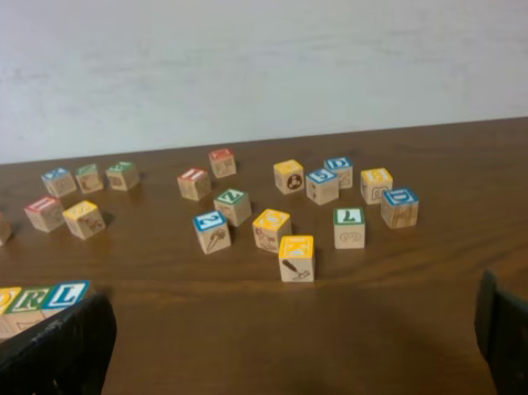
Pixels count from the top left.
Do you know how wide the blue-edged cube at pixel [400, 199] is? ~3.8 cm
